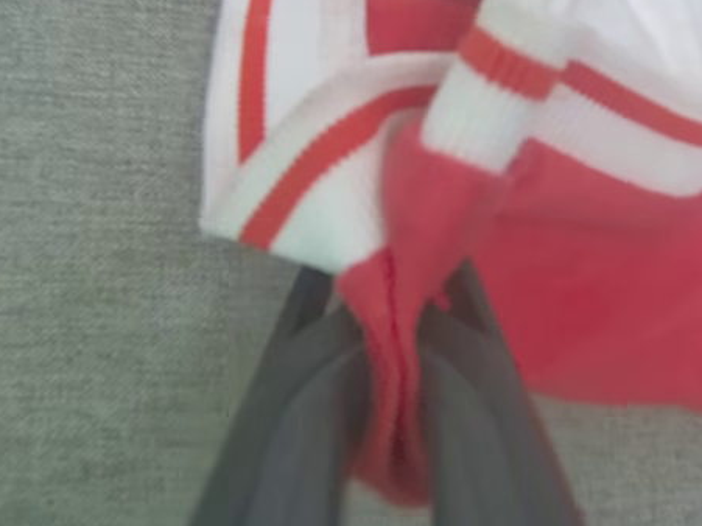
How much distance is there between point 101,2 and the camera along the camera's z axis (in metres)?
0.14

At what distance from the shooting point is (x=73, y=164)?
13.7 cm

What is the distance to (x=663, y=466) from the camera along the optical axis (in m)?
0.15

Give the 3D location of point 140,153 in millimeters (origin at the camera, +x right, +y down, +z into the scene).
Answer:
(-38, -20, 140)

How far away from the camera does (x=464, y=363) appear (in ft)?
0.26

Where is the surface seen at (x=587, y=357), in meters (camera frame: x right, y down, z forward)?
(0.045, 0.018, 0.145)

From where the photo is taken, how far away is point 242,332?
0.458 ft

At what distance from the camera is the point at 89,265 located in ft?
0.45

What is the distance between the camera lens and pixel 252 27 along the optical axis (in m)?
0.14

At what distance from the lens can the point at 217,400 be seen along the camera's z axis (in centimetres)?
13.8

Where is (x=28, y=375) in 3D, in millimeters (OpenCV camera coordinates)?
(-52, 18, 132)

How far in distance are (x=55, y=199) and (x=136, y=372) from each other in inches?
1.29

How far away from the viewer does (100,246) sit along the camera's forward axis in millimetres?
137

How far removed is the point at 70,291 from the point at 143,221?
0.02m
